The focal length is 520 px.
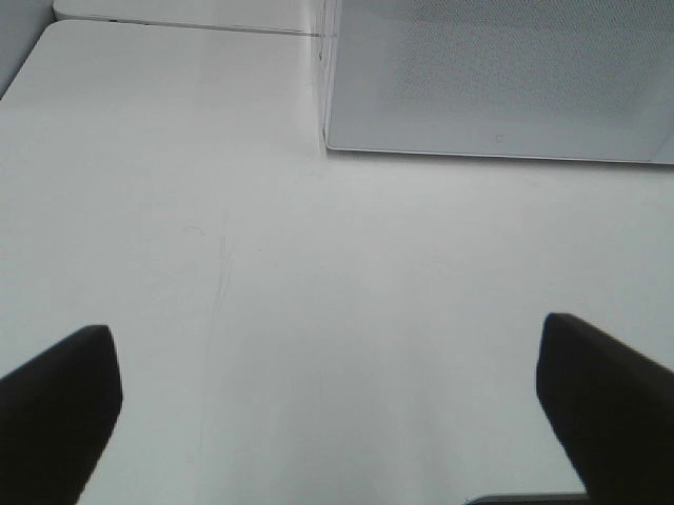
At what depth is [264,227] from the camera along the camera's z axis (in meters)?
0.481

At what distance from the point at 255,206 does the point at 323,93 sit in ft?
0.431

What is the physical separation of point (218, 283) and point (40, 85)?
0.348m

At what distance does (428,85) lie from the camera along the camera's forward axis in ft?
1.596

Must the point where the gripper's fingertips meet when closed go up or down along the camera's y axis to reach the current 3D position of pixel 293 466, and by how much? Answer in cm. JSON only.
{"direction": "down", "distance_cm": 12.6}

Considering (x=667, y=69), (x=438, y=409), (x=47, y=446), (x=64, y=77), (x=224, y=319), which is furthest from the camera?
(x=64, y=77)

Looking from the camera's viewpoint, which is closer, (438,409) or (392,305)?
(438,409)

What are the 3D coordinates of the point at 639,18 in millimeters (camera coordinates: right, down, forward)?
(258, -179, 444)

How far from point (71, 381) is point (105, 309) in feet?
1.120

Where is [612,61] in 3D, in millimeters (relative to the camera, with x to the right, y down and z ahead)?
(250, -152, 474)

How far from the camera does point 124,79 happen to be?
0.609m

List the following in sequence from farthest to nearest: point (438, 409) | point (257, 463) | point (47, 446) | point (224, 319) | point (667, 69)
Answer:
point (667, 69)
point (224, 319)
point (438, 409)
point (257, 463)
point (47, 446)

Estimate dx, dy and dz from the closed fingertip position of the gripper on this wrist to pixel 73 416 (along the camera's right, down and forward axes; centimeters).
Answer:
(-5.0, 0.4, -2.0)

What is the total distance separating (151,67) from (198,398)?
1.390ft

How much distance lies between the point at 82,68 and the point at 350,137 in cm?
33.9

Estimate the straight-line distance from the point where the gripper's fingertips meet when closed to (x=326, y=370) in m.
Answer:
0.283

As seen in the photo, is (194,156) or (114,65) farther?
(114,65)

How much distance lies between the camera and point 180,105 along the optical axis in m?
0.587

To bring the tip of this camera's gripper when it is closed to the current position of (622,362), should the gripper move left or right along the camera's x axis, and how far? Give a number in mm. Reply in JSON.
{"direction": "right", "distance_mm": 52}

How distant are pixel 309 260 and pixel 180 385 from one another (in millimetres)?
148

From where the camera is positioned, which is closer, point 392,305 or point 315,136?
point 392,305

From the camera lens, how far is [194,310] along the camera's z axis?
41.9 centimetres

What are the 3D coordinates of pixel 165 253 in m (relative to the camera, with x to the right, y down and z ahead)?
(-0.147, 0.020, 0.454)

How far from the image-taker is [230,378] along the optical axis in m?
0.385

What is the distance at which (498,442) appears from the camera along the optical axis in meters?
0.370

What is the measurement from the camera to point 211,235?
1.544 feet

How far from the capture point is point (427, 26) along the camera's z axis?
44.3cm
